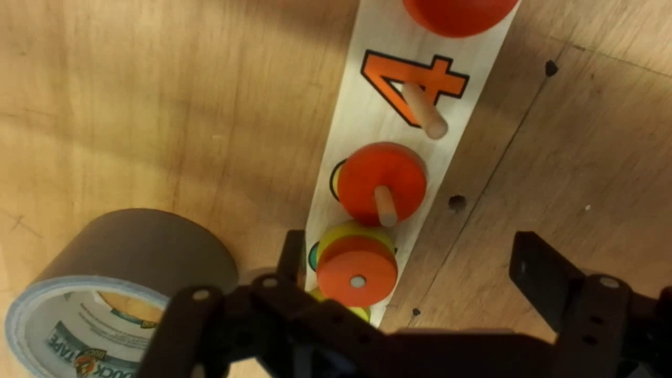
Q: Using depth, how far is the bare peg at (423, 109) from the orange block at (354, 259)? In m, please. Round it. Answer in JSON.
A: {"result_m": 0.07}
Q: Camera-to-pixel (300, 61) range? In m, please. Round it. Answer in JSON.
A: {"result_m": 0.15}
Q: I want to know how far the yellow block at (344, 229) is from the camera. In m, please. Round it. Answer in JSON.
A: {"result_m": 0.18}
